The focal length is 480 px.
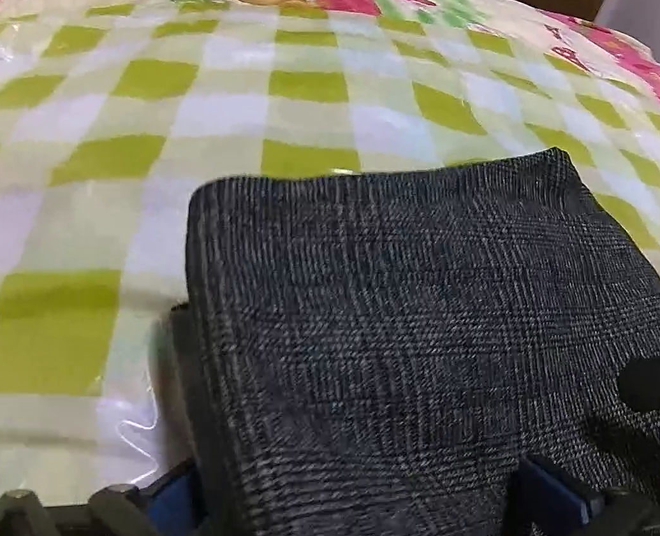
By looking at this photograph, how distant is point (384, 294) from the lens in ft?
0.47

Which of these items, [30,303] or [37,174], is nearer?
[30,303]

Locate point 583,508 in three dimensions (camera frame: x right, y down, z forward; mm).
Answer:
(55, 51, 83)

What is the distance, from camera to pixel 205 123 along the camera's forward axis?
0.880 feet

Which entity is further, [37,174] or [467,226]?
[37,174]

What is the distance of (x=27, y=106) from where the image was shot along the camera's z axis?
10.69 inches

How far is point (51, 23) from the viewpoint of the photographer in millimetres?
379

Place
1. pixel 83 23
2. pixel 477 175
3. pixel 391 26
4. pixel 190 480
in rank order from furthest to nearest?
pixel 391 26, pixel 83 23, pixel 477 175, pixel 190 480

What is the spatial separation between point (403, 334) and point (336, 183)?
59mm

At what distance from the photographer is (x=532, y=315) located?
0.16 m

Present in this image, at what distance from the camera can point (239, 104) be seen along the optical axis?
0.950 ft

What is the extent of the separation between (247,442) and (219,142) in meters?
0.20

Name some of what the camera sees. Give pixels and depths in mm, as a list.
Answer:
- pants (416, 322): 139 mm
- bed (122, 161): 231 mm

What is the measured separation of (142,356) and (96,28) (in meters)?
0.39

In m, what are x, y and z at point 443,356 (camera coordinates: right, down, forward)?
(0.033, 0.026, 0.135)

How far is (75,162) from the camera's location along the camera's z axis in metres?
0.23

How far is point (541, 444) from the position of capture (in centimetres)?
12.9

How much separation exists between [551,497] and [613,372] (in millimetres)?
77
